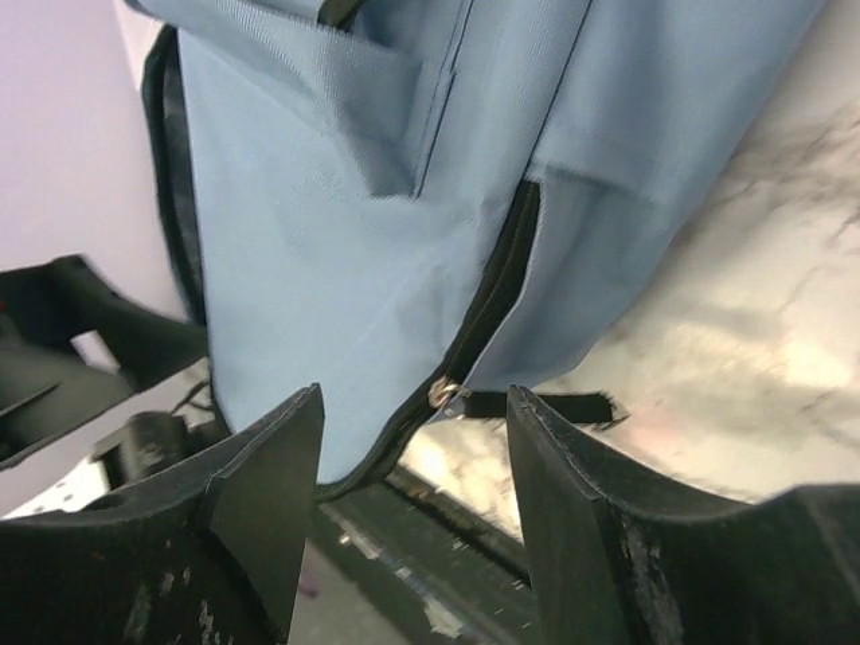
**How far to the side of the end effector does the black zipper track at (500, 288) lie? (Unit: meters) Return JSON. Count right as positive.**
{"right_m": 0.026}

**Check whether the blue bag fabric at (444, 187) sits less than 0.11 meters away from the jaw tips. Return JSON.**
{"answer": true}

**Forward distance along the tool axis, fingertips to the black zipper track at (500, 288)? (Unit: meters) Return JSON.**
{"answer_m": 0.032}

